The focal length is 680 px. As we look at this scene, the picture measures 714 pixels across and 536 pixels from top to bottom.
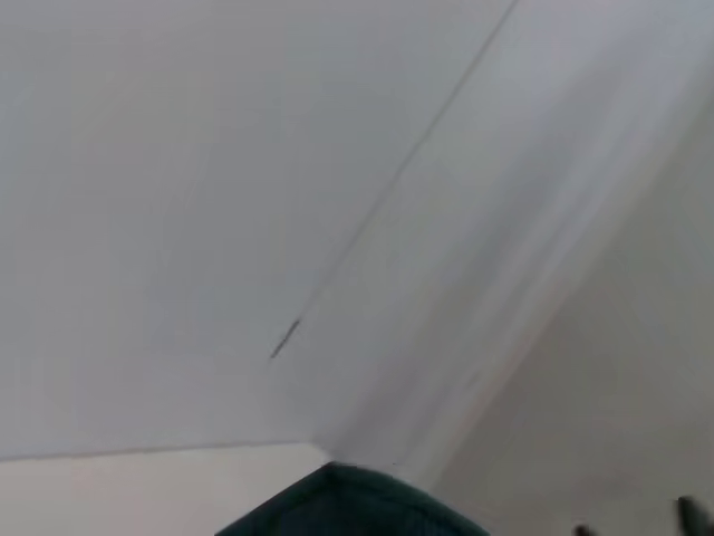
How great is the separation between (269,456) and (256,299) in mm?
234

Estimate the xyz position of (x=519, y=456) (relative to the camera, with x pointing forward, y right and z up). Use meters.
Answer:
(1.573, 0.389, -0.425)

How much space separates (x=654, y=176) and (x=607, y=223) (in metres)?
0.219

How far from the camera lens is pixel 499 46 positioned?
0.602 m

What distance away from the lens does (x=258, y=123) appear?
41.9 centimetres

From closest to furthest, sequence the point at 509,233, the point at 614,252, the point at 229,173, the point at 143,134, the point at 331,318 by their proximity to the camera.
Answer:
1. the point at 143,134
2. the point at 229,173
3. the point at 331,318
4. the point at 509,233
5. the point at 614,252

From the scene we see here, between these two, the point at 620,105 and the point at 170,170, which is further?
the point at 620,105

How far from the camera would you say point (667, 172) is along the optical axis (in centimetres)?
157.0

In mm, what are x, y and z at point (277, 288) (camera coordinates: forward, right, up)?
(548, -59, -14)

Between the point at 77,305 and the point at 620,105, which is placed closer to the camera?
the point at 77,305

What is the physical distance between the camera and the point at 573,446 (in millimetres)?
1547

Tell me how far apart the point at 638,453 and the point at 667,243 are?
1.553 ft

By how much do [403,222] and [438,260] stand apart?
0.143 m

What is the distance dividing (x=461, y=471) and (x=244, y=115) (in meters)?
1.357

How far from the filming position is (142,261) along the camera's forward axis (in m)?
0.413

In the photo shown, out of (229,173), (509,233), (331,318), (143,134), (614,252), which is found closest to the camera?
(143,134)

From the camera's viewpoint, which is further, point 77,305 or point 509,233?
point 509,233

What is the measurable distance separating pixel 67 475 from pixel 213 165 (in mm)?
230

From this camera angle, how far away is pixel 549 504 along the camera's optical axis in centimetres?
154.4

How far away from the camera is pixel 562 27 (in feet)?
2.222

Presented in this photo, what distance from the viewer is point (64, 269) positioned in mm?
370

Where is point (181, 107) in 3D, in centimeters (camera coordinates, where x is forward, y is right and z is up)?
(36.7, -9.1, 8.8)

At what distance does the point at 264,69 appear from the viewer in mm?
398
